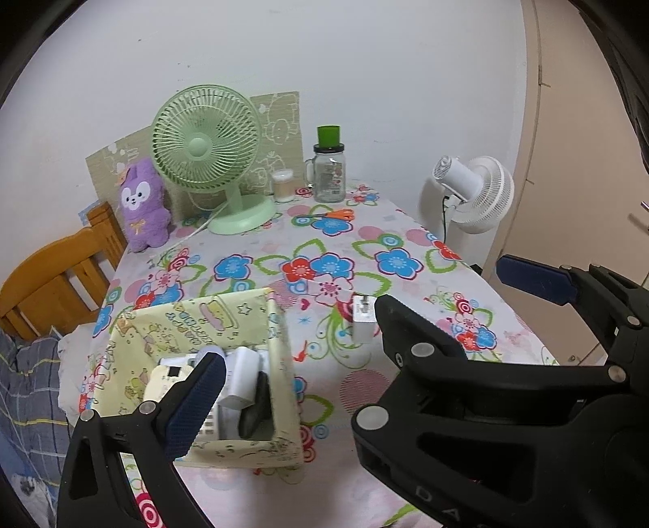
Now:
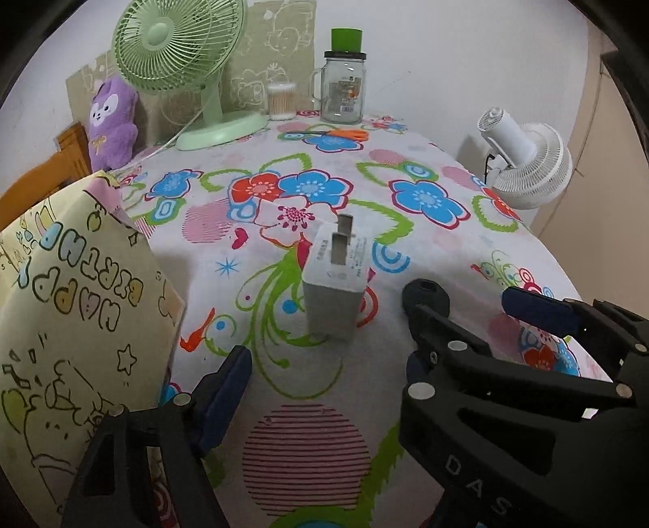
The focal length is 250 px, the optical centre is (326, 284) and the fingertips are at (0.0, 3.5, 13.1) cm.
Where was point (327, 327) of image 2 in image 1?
[361, 339]
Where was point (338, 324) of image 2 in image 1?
[366, 337]
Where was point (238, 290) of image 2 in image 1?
[315, 330]
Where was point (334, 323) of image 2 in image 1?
[365, 336]
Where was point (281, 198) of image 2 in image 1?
[316, 276]
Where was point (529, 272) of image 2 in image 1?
[460, 293]
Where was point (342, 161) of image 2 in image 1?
[343, 243]
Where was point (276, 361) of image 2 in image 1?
[343, 356]
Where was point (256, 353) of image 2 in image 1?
[334, 355]
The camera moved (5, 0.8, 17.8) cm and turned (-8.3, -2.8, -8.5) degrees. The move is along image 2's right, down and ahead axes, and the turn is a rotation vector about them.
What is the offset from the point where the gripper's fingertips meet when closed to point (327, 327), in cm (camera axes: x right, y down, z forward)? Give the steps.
In image 1: (361, 339)
Lens distortion: small
With the camera's turn undone = (361, 339) rotated by (8.3, 2.8, 8.5) degrees = (367, 308)
Shift in x = 367 - 327 = 40 px
Pixels from centre = 367 - 326 = 41 px
Depth = (focal length × move right - pixels from centre × move ahead) / shift = (250 × 5 - 41 × 17.8) / 40 = (1250 - 729.8) / 40 = 520.2 / 40 = 13.0 cm
Right of the camera = (x - centre x) × depth / focal length = (327 - 326) × 13.0 / 250 = 0.1 cm
Down from the camera = (y - centre y) × depth / focal length = (327 - 284) × 13.0 / 250 = 2.2 cm
From the fingertips = (right, down, depth) - fingertips = (0.1, 2.2, 13.0) - (0.0, 3.5, 13.1) = (0.1, -1.3, -0.1) cm
Is that point where the fingertips would close? maybe
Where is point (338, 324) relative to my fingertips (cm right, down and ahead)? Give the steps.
In image 1: (366, 337)
Lens distortion: small
With the camera's turn undone = (366, 337) rotated by (8.3, 2.8, 8.5) degrees = (372, 307)
Shift in x = 372 - 338 = 34 px
Pixels from centre = 372 - 326 = 46 px
Depth = (focal length × move right - pixels from centre × move ahead) / shift = (250 × 5 - 46 × 17.8) / 34 = (1250 - 818.8) / 34 = 431.2 / 34 = 12.7 cm
Right of the camera = (x - centre x) × depth / focal length = (338 - 326) × 12.7 / 250 = 0.6 cm
Down from the camera = (y - centre y) × depth / focal length = (324 - 284) × 12.7 / 250 = 2.0 cm
From the fingertips = (right, down, depth) - fingertips = (0.6, 2.0, 12.7) - (0.0, 3.5, 13.1) = (0.6, -1.5, -0.4) cm
Is that point where the fingertips would close? maybe
